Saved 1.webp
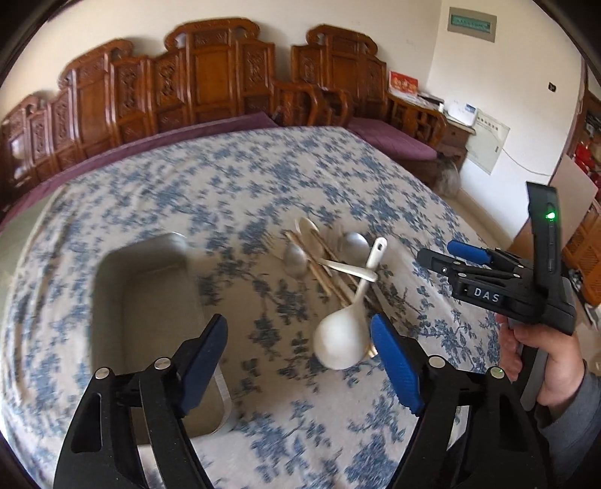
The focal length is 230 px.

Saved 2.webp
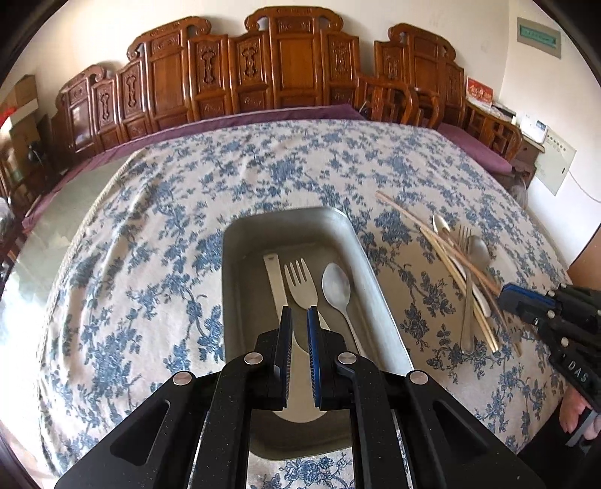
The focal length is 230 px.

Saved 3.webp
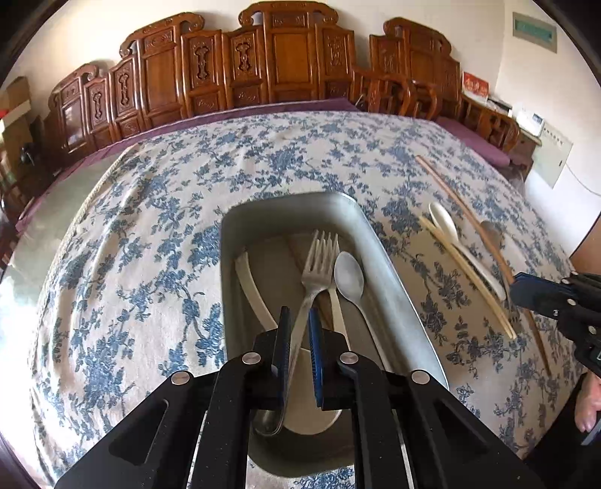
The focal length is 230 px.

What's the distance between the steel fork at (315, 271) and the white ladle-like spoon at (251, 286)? 2.3 inches
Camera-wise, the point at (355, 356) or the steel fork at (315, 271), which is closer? the point at (355, 356)
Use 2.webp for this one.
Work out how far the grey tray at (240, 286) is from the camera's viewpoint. 9.2 inches
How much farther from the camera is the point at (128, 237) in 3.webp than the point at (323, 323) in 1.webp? 1.5 inches
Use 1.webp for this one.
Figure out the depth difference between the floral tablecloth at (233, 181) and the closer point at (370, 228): 2.3 inches
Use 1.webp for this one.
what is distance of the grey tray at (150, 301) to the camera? 8.9 inches
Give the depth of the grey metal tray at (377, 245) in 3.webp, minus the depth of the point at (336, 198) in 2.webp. -6.1 inches
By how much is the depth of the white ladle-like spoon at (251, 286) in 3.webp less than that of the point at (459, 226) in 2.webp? 4.5 inches
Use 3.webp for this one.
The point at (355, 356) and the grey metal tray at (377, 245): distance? 4.5 inches
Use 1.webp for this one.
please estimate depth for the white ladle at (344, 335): 7.9 inches
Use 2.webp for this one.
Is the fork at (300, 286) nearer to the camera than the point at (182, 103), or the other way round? the fork at (300, 286)
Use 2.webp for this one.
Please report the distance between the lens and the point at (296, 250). 10.3 inches
